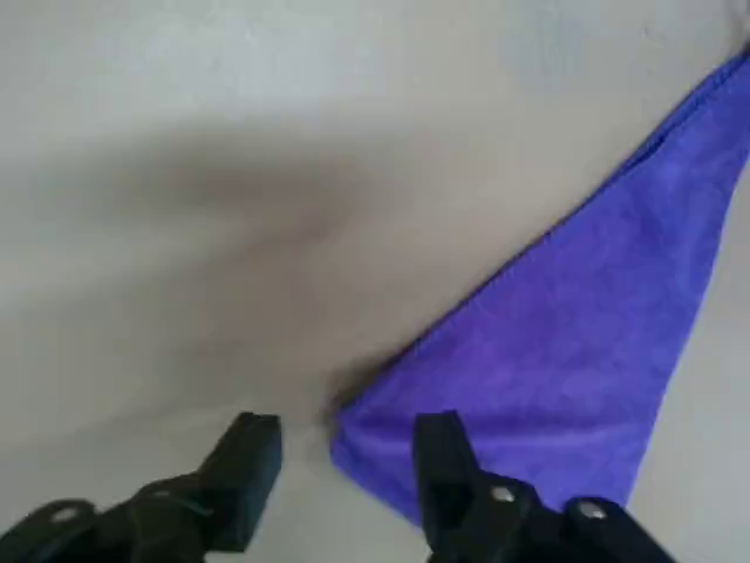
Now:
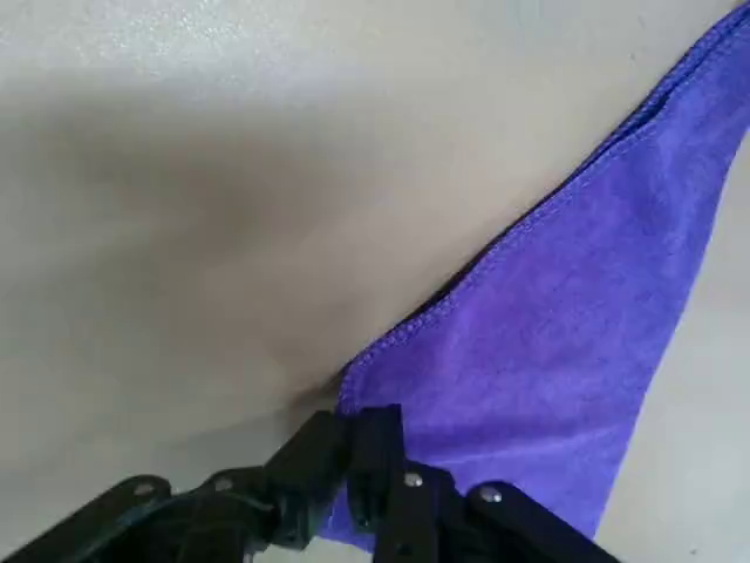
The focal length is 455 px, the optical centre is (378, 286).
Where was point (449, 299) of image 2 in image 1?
[473, 305]
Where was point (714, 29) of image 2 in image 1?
[710, 78]
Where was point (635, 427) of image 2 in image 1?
[652, 429]
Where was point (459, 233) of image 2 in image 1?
[487, 248]
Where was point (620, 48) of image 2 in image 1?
[624, 97]
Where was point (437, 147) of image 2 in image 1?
[469, 178]
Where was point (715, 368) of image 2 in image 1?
[732, 379]
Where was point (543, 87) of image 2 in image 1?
[557, 130]
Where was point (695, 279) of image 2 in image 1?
[705, 293]
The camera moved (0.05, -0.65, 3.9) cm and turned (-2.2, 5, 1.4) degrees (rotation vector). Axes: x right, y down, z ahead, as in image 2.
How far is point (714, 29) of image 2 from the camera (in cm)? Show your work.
In image 1: (710, 78)
Lens distortion: small
With the camera's turn undone = (710, 78) rotated by (2.2, -5, -1.4) degrees = (653, 62)
Disparity in x = 653 − 714 = -61 px
Pixels from centre = 653 − 378 = 275 px
Depth = (focal length × move right − pixels from centre × move ahead) ÷ disparity = (455 × 0.05 − 275 × 3.9) ÷ (-61) = (22.75 − 1072.5) ÷ (-61) = -1049.75 ÷ (-61) = 17.2 cm
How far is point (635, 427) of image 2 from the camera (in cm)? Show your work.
In image 1: (652, 429)
Lens distortion: small
With the camera's turn undone = (652, 429) rotated by (2.2, -5, -1.4) degrees = (601, 398)
Disparity in x = 601 − 635 = -34 px
Pixels from centre = 601 − 378 = 223 px
Depth = (focal length × move right − pixels from centre × move ahead) ÷ disparity = (455 × 0.05 − 223 × 3.9) ÷ (-34) = (22.75 − 869.7) ÷ (-34) = -846.95 ÷ (-34) = 24.9 cm
